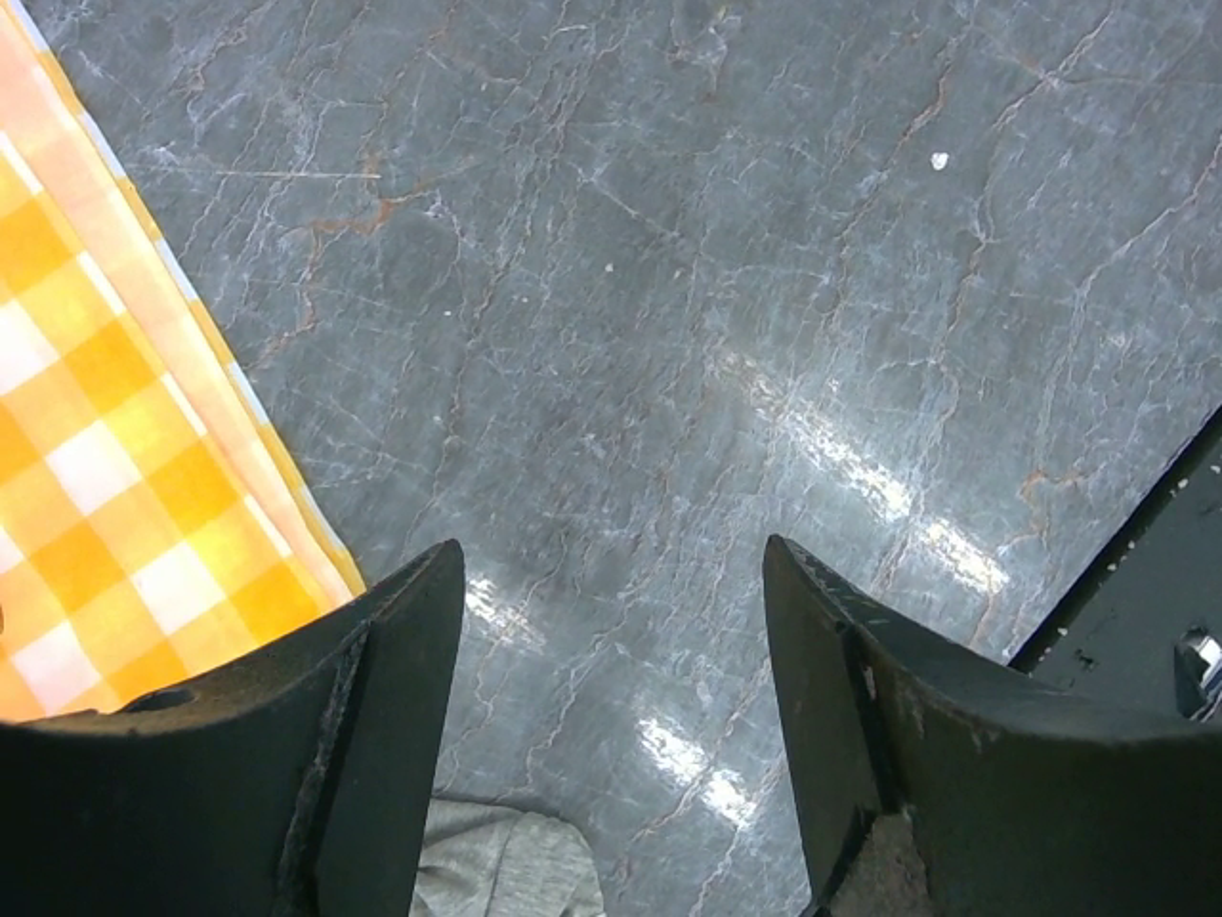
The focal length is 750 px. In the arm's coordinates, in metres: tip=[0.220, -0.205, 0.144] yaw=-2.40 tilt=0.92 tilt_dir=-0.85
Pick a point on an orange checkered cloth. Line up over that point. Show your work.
Orange checkered cloth: pixel (96, 518)
Going straight down, the gripper lands at: (607, 525)
Gap right in the image ≈ -0.184 m
Gap up in the image ≈ 0.003 m
Image right, in the arm's axes = (cos(yaw), sin(yaw)) = (cos(-2.40), sin(-2.40)) = (-0.737, -0.675)
Image up, in the arm's axes = (-sin(yaw), cos(yaw)) = (0.675, -0.737)
Move = gap right * image right + gap up * image up = -0.184 * (-0.737, -0.675) + 0.003 * (0.675, -0.737) = (0.138, 0.122) m
New position = tip + move = (0.220, -0.205) + (0.138, 0.122) = (0.358, -0.083) m
Distance to move = sqrt(0.138^2 + 0.122^2) = 0.184 m
Already lined up (within 0.02 m)? 0.184 >= 0.02, so no
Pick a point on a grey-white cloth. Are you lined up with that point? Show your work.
Grey-white cloth: pixel (506, 862)
Going straight down, the gripper lands at: (607, 525)
Gap right in the image ≈ -0.036 m
Gap up in the image ≈ -0.116 m
Image right, in the arm's axes = (cos(yaw), sin(yaw)) = (cos(-2.40), sin(-2.40)) = (-0.737, -0.675)
Image up, in the arm's axes = (-sin(yaw), cos(yaw)) = (0.675, -0.737)
Move = gap right * image right + gap up * image up = -0.036 * (-0.737, -0.675) + (-0.116) * (0.675, -0.737) = (-0.052, 0.110) m
New position = tip + move = (0.220, -0.205) + (-0.052, 0.110) = (0.168, -0.095) m
Distance to move = sqrt((-0.052)^2 + 0.110^2) = 0.122 m
Lined up (within 0.02 m)? 0.122 >= 0.02, so no
